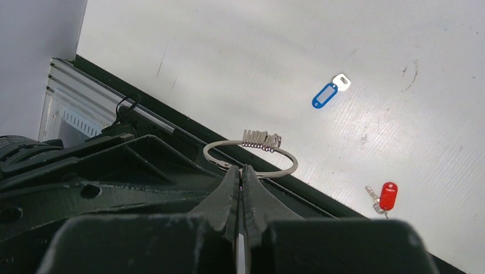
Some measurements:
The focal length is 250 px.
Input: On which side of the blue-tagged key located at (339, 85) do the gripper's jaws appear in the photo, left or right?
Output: left
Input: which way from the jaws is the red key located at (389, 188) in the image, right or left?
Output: right
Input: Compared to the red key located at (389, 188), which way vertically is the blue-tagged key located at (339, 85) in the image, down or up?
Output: up
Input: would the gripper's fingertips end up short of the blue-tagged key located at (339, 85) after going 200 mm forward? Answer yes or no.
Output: yes
